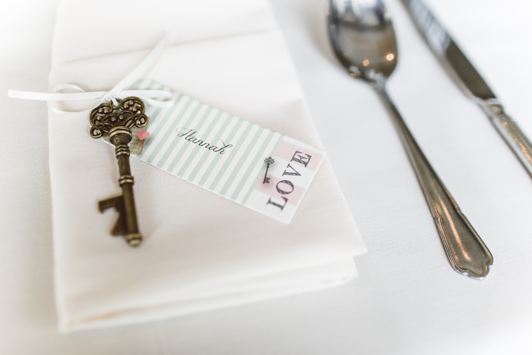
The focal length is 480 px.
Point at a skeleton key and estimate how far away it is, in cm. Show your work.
Location: (121, 137)
Edges: (116, 99), (129, 245)
Apparent size = √((129 - 116)² + (245 - 99)²) = 147 px
Actual size ≈ 6.2 cm
Depth = focal length × actual size / apparent size = 480 × 6.2 / 147 = 20.2 cm
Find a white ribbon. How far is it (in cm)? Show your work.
Location: (106, 95)
Edges: (9, 97), (172, 92)
Apparent size = √((172 - 9)² + (97 - 92)²) = 163 px
Actual size ≈ 7.4 cm
Depth = focal length × actual size / apparent size = 480 × 7.4 / 163 = 21.8 cm
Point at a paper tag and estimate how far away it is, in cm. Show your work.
Location: (229, 155)
Edges: (135, 88), (307, 187)
Apparent size = √((307 - 135)² + (187 - 88)²) = 198 px
Actual size ≈ 8.6 cm
Depth = focal length × actual size / apparent size = 480 × 8.6 / 198 = 20.8 cm
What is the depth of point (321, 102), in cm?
26.0
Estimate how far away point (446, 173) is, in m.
0.235
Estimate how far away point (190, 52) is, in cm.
23.8
